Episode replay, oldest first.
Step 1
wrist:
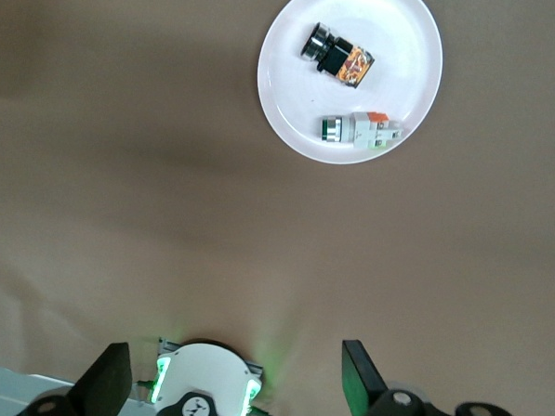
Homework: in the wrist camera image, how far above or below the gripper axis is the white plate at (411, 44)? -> 8.2in up.
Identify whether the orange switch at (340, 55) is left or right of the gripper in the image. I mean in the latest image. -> I'm going with right.
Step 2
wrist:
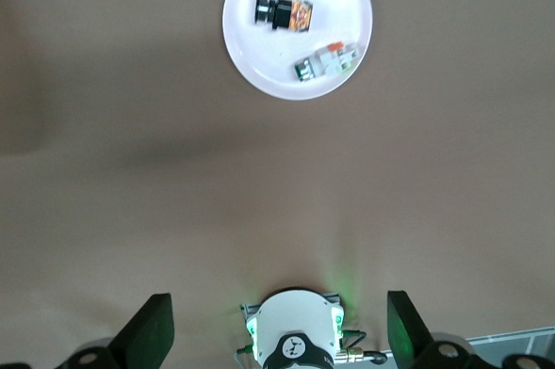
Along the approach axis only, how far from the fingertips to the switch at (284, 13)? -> Approximately 11.6in.
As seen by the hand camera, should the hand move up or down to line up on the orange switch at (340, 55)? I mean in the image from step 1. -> Shift up.
